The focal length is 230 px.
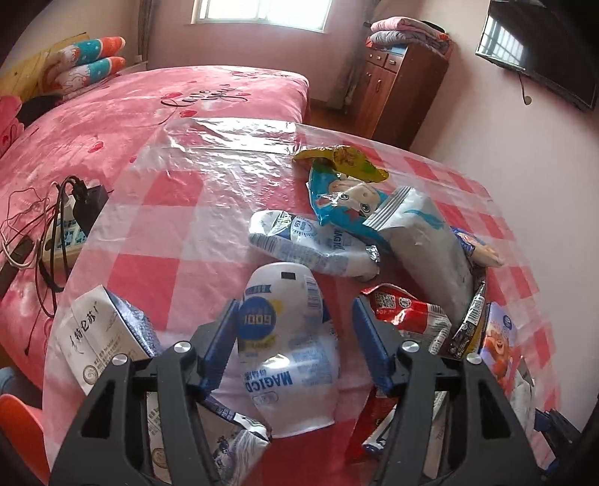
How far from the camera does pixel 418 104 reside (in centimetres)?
113.2

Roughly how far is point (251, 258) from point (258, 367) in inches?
3.32

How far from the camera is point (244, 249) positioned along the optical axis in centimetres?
16.7

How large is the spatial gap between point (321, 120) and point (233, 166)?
1.937m

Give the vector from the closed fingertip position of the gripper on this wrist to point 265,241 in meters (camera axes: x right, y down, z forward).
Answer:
(-0.018, -0.037, 0.008)

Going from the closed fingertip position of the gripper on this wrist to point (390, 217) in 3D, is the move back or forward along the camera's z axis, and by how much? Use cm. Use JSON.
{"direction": "forward", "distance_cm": 2.5}

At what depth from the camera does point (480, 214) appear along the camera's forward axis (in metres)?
0.290

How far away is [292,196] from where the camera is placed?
0.215 meters

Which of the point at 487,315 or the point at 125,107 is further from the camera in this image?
the point at 125,107

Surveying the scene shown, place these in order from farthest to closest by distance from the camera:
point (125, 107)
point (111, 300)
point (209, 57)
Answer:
point (209, 57) > point (125, 107) > point (111, 300)

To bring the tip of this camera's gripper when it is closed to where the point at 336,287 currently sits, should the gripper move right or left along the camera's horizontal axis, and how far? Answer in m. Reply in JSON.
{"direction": "right", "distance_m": 0.029}

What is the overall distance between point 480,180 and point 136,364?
1.190 metres

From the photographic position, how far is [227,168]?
0.739 ft

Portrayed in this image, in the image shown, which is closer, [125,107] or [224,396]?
[224,396]

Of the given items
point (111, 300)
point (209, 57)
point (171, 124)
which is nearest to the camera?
point (111, 300)

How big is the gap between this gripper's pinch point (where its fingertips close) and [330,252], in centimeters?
3.8

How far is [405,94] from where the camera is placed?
3.590 feet

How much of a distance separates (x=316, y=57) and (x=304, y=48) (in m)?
0.151

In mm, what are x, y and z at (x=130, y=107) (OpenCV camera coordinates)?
(-567, -470, 527)

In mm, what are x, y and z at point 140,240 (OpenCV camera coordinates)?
(-124, -3, 152)

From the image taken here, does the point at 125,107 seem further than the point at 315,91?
No

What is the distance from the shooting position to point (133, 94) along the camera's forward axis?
0.634 metres

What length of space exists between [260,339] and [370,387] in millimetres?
79

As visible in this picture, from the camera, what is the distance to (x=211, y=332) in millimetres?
83

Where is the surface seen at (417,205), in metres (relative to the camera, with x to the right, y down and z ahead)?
(0.101, -0.033, 0.169)

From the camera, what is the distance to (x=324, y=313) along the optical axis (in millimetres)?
116

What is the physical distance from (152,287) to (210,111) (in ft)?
1.833
